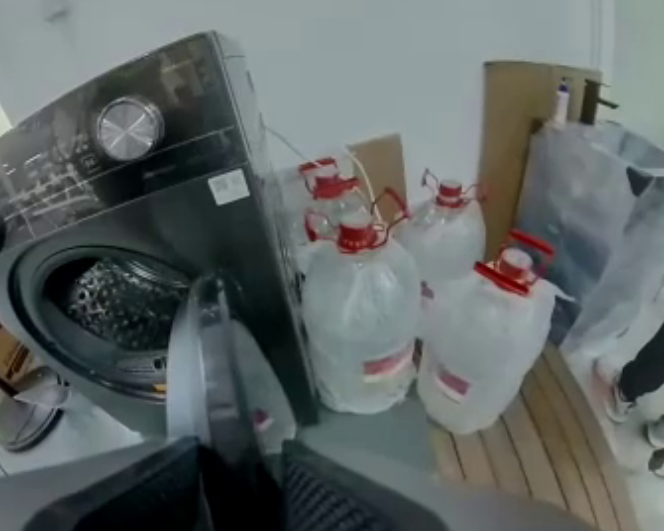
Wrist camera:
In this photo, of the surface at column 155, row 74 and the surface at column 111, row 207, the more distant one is the surface at column 111, row 207.
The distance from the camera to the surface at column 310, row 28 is eighty-one centimetres.
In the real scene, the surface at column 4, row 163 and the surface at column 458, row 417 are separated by one hundred one centimetres, point to point.
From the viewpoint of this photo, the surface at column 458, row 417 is seventy-two centimetres away.
